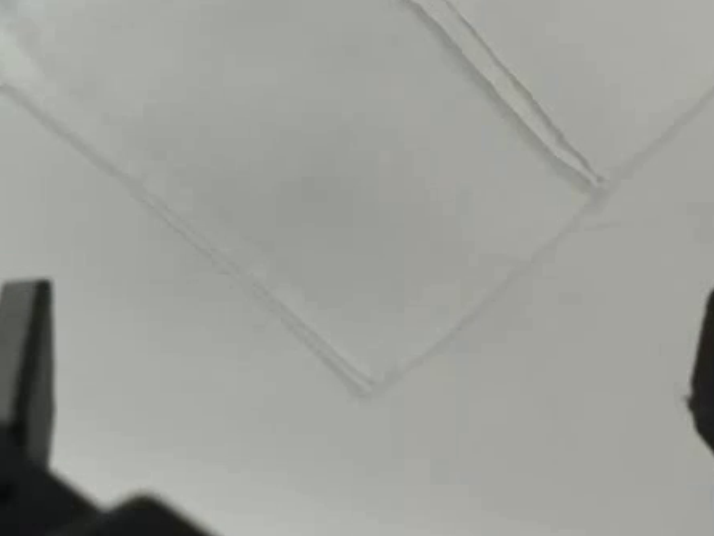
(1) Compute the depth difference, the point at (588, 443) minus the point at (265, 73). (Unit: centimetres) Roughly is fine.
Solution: Approx. 11 cm.
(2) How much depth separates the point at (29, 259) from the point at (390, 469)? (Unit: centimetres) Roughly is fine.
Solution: Approx. 8 cm.
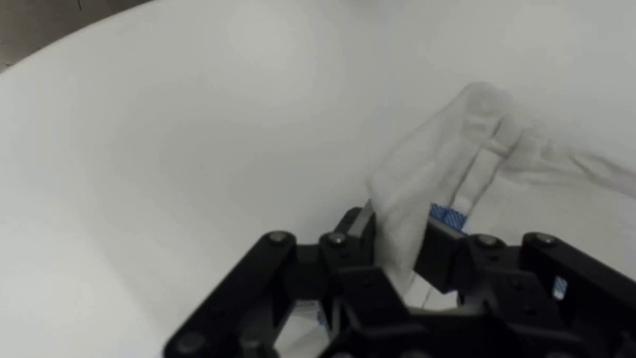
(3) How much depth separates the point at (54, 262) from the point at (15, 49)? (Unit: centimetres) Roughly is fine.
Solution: Approx. 71 cm.
